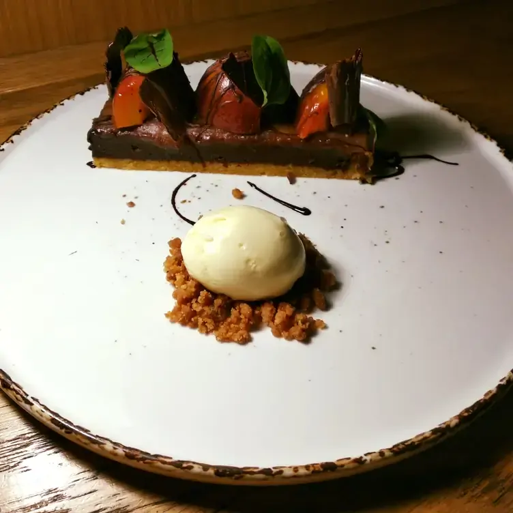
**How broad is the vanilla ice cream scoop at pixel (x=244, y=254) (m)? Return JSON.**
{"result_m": 0.05}

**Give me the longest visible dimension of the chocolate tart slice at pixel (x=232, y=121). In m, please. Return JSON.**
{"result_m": 0.12}

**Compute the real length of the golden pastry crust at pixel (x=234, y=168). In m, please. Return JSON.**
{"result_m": 0.12}

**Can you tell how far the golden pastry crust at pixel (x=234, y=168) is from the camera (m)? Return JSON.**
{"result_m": 0.41}

